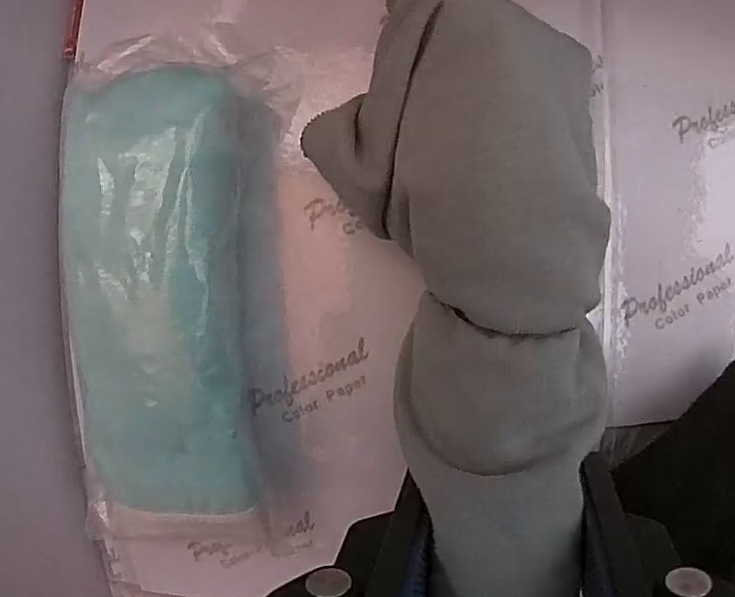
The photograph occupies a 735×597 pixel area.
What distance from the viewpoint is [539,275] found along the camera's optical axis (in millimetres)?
92

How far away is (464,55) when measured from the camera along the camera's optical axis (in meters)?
0.098

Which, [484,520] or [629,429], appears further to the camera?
[629,429]

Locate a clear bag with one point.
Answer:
(171, 293)

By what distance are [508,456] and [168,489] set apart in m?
0.109

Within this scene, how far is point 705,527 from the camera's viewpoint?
12.8 cm

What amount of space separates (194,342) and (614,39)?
15.0 centimetres

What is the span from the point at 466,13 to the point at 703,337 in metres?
0.126

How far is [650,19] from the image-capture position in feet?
0.515

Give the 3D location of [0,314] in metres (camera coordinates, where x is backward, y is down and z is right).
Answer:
(-0.148, 0.005, -0.107)

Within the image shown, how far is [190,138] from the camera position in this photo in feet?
0.488

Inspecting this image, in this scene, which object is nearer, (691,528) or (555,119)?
(555,119)

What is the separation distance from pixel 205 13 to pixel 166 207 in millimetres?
63

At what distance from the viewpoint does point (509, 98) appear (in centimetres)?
9.3

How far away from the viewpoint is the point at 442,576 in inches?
3.79

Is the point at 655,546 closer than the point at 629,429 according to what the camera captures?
Yes

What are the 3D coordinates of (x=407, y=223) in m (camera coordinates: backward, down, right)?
(-0.106, -0.013, 0.007)

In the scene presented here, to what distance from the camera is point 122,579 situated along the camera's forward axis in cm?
18.9
